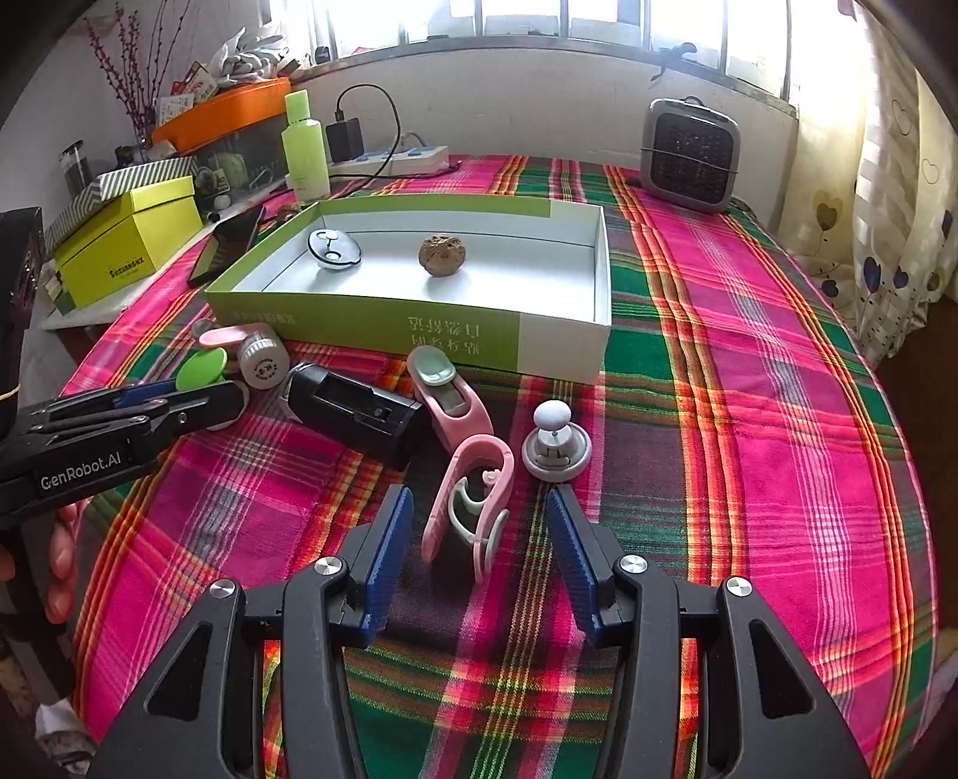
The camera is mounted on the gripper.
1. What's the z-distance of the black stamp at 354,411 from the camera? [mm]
138
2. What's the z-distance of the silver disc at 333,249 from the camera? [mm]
237
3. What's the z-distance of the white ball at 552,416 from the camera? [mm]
120
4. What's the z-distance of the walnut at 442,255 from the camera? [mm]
215
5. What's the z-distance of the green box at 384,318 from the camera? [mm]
166
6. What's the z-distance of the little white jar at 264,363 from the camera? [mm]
164
